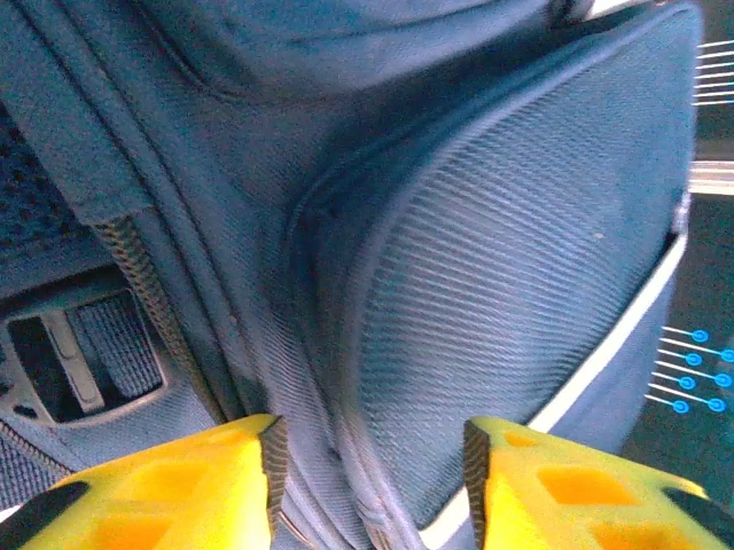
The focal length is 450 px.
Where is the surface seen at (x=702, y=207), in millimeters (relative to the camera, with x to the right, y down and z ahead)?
(529, -105, 694)

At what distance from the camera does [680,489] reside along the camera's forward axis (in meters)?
0.063

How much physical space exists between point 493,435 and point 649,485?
0.94 inches

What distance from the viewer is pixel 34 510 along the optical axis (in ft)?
0.191

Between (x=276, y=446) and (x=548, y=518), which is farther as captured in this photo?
(x=276, y=446)

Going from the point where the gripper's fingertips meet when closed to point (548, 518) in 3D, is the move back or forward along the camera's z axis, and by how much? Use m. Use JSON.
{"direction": "back", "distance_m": 0.036}

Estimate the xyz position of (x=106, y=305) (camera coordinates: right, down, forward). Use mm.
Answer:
(-54, 6, 94)

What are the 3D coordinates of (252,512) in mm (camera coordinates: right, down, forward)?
(-18, 39, 72)

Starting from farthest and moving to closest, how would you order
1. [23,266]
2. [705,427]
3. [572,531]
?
1. [705,427]
2. [23,266]
3. [572,531]

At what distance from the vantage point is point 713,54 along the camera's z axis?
0.504 metres

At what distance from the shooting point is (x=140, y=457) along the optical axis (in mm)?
72

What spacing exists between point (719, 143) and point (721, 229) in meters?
0.129

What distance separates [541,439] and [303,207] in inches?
2.63

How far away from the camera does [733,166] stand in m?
0.660

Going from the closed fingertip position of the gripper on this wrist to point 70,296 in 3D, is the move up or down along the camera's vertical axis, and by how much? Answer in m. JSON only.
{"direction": "up", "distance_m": 0.030}

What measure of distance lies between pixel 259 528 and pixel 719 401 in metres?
0.769

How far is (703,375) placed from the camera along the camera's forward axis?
0.645 metres

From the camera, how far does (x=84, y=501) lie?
0.198ft

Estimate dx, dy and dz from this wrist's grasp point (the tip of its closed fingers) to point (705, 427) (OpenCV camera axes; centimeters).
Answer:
(48.3, 18.2, 53.7)

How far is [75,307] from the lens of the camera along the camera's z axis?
0.298 ft

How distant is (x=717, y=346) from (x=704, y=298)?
7.2cm

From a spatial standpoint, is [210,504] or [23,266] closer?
[210,504]

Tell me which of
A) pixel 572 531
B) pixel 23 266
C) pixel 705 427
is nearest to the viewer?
pixel 572 531

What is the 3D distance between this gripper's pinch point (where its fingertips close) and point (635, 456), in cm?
74.8

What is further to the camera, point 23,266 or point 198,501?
point 23,266

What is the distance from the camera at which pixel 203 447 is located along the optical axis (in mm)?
76
